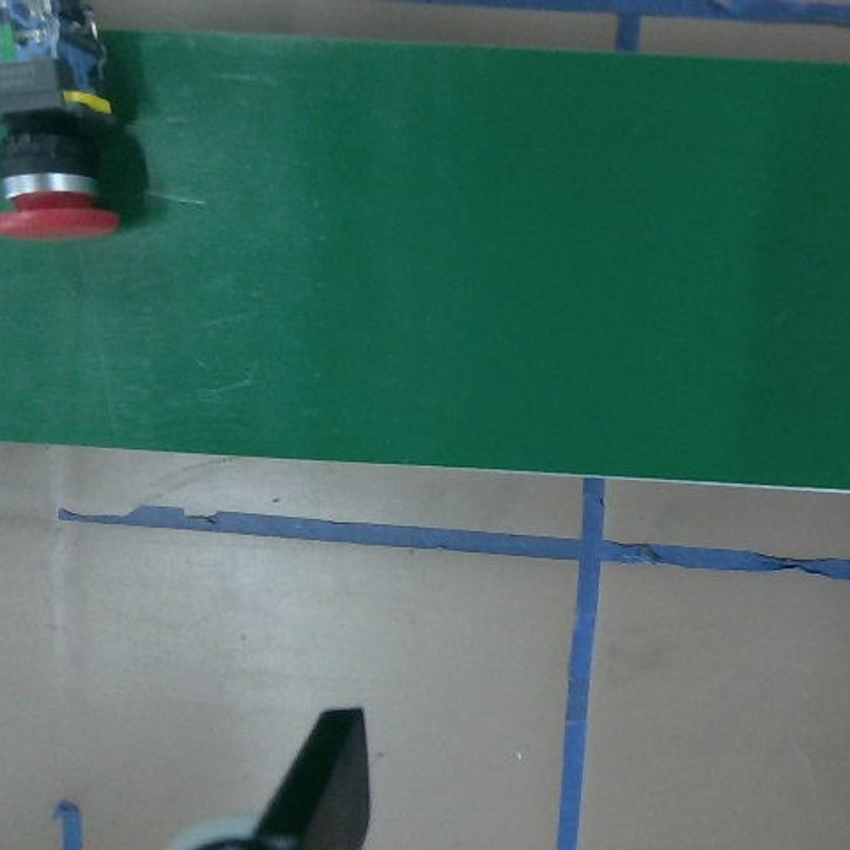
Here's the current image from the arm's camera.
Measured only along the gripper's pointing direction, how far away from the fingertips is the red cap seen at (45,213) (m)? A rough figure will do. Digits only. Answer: 0.13
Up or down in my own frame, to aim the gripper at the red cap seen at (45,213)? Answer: up
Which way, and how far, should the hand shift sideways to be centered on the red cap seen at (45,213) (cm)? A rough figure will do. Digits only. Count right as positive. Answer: -19
